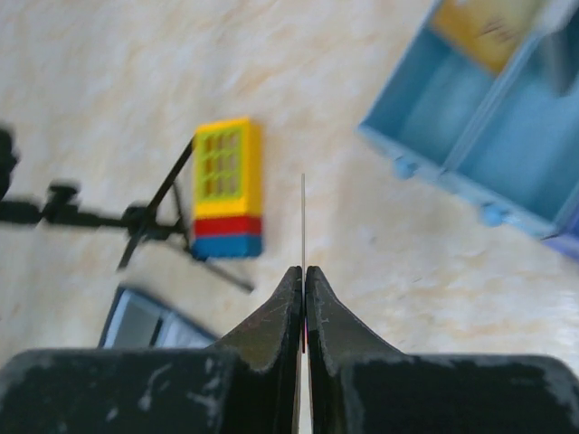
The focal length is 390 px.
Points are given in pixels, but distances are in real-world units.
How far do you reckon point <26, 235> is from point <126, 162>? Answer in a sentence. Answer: Going straight from point <26, 235> to point <126, 162> covers 21.2 centimetres.
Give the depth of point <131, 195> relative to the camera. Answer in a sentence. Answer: In this image, the depth of point <131, 195> is roughly 49.6 centimetres.
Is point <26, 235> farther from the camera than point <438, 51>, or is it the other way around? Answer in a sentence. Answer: Of point <26, 235> and point <438, 51>, the more distant from the viewpoint is point <26, 235>.
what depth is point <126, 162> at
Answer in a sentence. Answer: Measured from the camera, point <126, 162> is 50.7 centimetres away.
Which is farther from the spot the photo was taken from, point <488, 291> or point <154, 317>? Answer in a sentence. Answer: From the camera's viewpoint, the farther of point <488, 291> and point <154, 317> is point <154, 317>.
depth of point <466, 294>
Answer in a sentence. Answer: Along the camera's viewing axis, point <466, 294> is 31.1 centimetres out.
